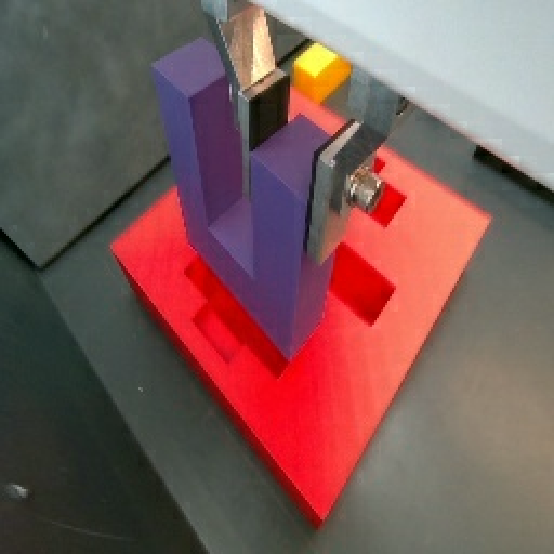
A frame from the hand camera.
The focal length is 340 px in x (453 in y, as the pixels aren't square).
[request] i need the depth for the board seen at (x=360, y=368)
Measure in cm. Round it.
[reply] 23 centimetres
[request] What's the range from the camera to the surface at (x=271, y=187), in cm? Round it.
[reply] 14 centimetres
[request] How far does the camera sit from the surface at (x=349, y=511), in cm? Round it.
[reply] 24 centimetres
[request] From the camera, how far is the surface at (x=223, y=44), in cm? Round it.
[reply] 12 centimetres
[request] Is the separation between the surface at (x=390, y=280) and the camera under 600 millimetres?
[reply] yep
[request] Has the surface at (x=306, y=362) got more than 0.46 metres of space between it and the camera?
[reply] nope
